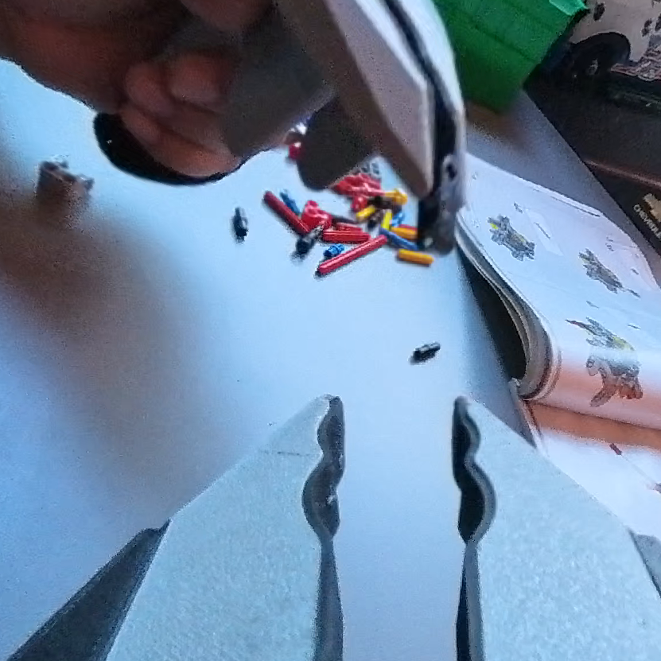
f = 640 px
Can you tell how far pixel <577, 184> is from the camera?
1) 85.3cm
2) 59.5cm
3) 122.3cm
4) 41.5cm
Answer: 2
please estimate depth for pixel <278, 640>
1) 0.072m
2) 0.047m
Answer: 1
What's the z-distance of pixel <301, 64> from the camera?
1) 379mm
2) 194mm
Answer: 2
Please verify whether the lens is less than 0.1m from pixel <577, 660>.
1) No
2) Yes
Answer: 2
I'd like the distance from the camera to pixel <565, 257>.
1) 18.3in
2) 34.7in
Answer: 1
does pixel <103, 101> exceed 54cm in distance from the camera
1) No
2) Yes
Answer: 1
